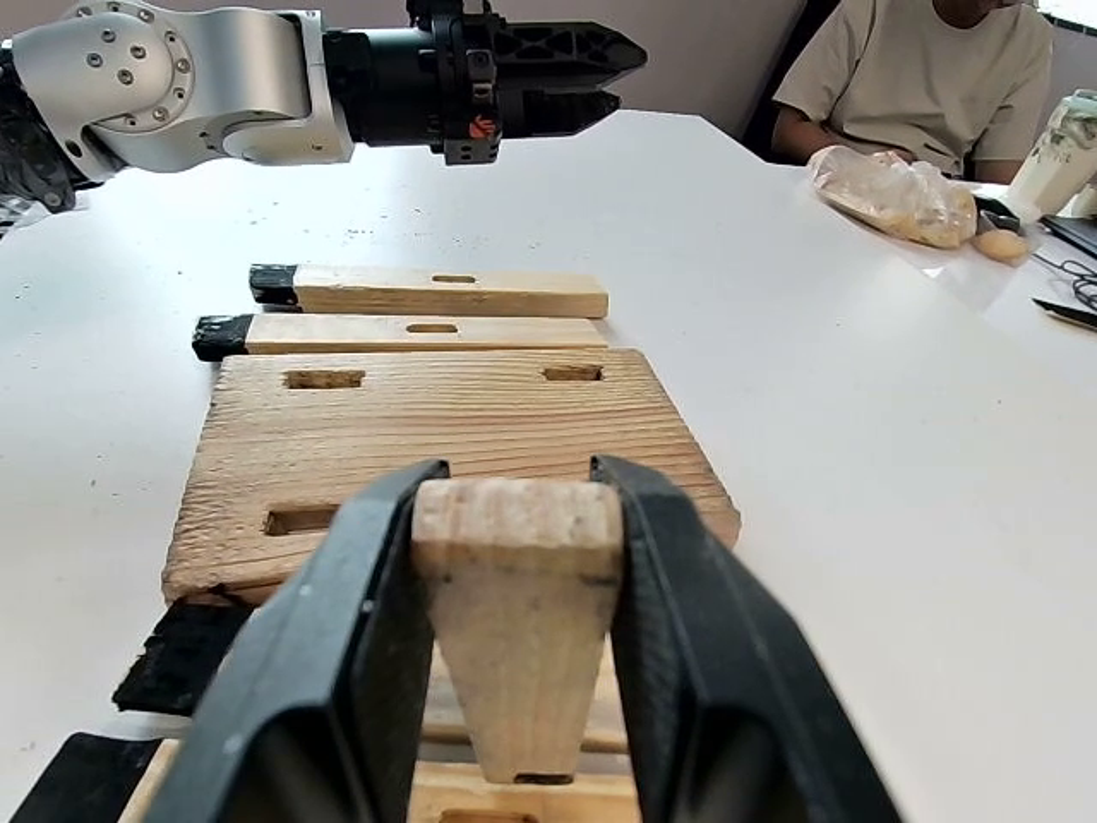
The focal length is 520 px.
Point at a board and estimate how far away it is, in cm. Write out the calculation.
Pixel: (326, 290)
Edges: (252, 287), (607, 296)
Span in pixels = √((607 − 252)² + (296 − 287)²) = 355 px
True span ≈ 23.3 cm
Depth = focal length × true span / span in pixels = 520 × 23.3 / 355 = 34.1 cm
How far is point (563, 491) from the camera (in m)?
0.080
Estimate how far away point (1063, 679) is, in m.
0.224
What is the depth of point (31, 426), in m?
0.245
